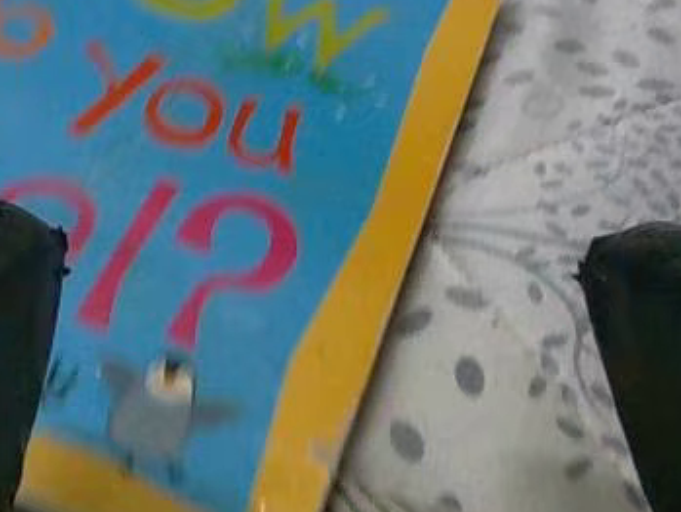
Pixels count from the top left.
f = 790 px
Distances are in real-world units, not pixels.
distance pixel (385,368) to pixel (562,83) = 10.1cm
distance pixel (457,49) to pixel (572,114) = 3.4cm
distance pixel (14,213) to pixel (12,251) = 1.1cm
